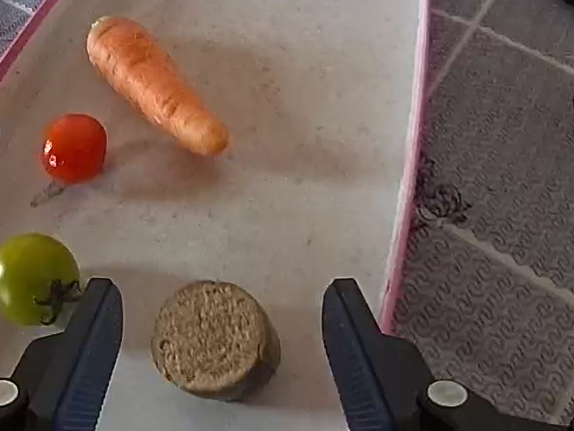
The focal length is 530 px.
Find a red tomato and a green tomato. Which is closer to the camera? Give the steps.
Red tomato: at (75, 147), depth ~ 20.8 cm
Green tomato: at (32, 279), depth ~ 16.5 cm
Compare the depths: 16.5 < 20.8
Answer: green tomato
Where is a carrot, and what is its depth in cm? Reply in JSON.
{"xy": [156, 82], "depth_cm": 21.4}
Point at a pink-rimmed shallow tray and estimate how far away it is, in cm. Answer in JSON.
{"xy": [421, 65], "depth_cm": 18.3}
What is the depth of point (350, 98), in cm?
21.7
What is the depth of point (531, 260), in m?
0.160
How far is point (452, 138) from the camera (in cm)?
19.7
